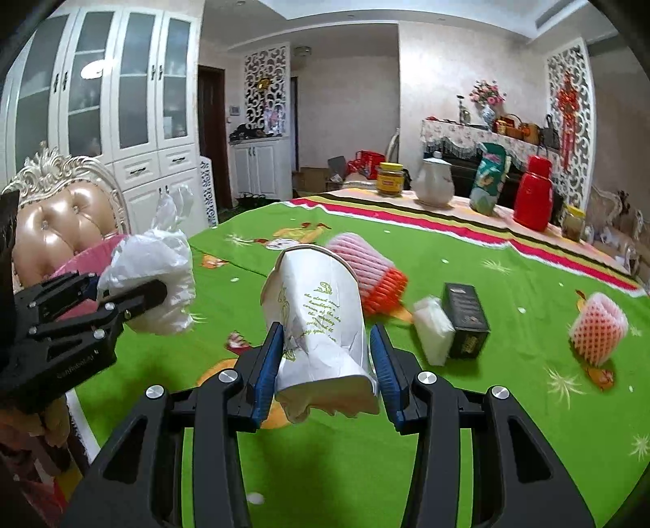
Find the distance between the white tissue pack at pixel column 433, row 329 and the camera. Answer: roughly 8.3 inches
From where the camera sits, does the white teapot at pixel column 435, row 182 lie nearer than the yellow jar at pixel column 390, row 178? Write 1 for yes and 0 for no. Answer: 1
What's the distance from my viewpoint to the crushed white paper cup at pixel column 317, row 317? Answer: roughly 4.2 inches
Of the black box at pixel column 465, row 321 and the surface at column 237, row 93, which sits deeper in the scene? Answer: the surface at column 237, row 93
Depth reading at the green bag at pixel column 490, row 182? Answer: roughly 24.8 inches
